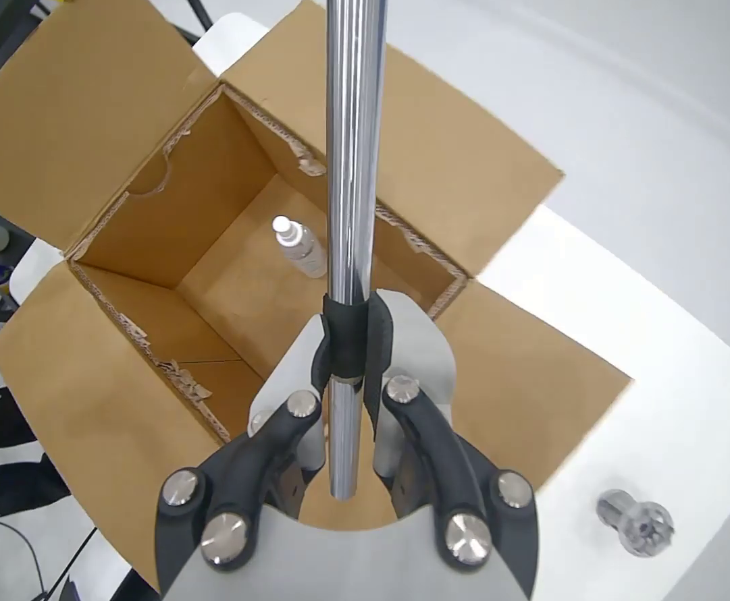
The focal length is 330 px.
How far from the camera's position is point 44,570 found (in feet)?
3.193

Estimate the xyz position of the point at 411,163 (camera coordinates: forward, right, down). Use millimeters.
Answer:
(277, 39, -117)

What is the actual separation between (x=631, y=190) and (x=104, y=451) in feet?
4.715

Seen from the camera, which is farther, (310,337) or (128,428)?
(128,428)

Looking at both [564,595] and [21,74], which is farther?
[564,595]

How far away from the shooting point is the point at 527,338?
23.2cm

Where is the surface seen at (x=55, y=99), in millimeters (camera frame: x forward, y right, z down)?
(246, -259, -168)

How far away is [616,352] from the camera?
0.385 m

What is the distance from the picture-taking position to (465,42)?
1167 millimetres

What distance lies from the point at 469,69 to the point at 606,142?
54.9 cm

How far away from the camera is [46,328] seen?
11.30 inches

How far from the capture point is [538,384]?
222mm

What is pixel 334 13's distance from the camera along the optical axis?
8.0 centimetres

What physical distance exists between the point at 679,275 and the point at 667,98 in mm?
652

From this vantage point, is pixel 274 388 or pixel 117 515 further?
pixel 117 515

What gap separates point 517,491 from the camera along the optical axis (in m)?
0.067

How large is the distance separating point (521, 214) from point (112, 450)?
388mm
